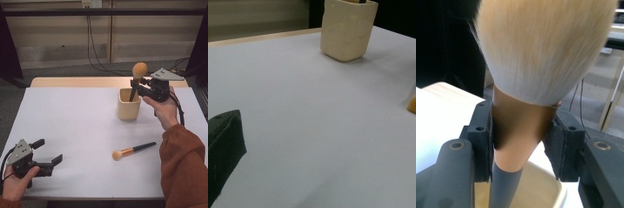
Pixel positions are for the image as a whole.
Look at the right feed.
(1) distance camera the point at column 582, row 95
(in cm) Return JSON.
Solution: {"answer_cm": 144.4}
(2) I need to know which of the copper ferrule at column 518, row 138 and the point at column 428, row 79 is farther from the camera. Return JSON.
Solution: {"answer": "point at column 428, row 79"}
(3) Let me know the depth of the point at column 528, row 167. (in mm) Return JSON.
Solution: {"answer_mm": 184}
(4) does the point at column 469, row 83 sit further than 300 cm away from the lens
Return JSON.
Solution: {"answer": false}
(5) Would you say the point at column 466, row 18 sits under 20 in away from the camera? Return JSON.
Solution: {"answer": false}
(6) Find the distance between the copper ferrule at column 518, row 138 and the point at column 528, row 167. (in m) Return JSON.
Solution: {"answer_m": 0.106}
